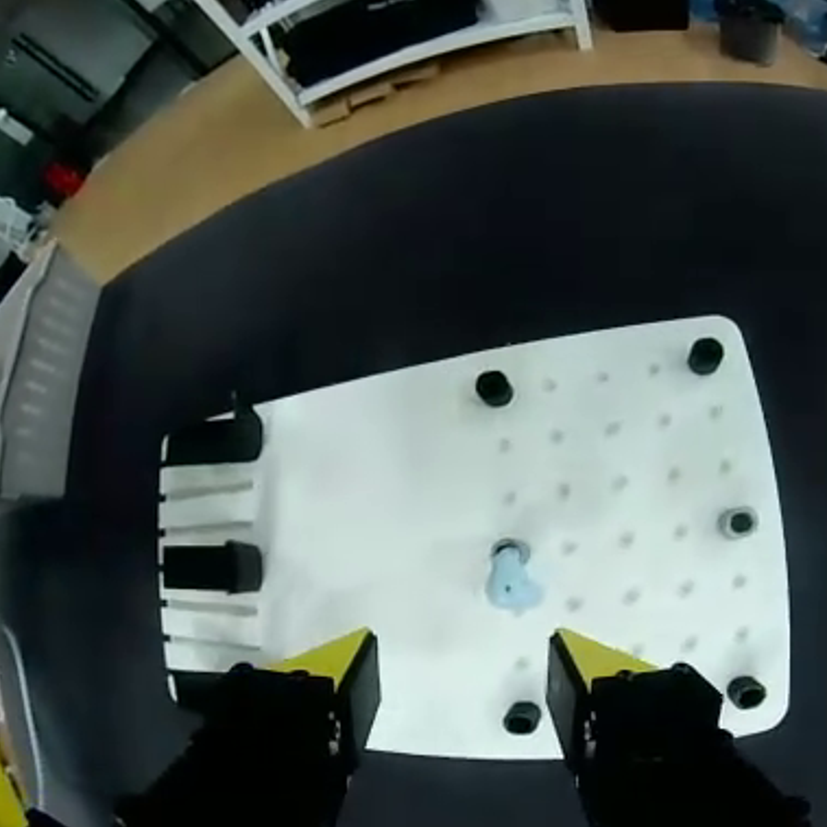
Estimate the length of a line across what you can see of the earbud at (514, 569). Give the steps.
Actual span ~ 2.6 cm
Edges: (514, 540), (514, 612)
Span in the image = 612 - 540 = 72 px
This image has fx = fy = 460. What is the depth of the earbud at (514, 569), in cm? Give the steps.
Distance = focal length * actual span / span in the image = 460 * 2.6 / 72 = 16.6 cm
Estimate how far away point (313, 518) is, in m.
0.19
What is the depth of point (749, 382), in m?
0.15
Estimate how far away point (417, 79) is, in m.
1.26
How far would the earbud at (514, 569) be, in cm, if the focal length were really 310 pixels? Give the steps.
Distance = focal length * actual span / span in the image = 310 * 2.6 / 72 = 11.2 cm
